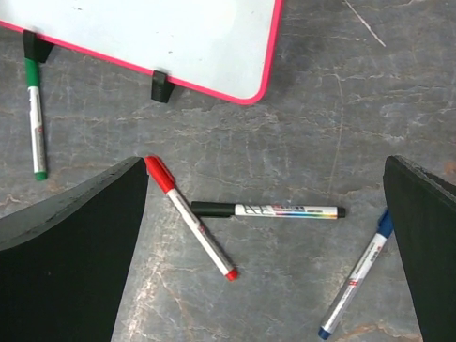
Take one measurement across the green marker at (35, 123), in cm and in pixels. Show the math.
True span: about 13.0 cm
Opposite edges: (31, 60), (40, 180)
Span in pixels = sqrt((40 - 31)^2 + (180 - 60)^2) = 120 px
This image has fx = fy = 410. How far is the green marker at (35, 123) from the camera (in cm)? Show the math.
Distance = focal length * true span / span in pixels = 410 * 13.0 / 120 = 44.4 cm
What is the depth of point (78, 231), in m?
0.10
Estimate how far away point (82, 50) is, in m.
0.41
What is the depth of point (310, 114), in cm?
39.7
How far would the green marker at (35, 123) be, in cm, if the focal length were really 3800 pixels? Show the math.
Distance = focal length * true span / span in pixels = 3800 * 13.0 / 120 = 411.7 cm
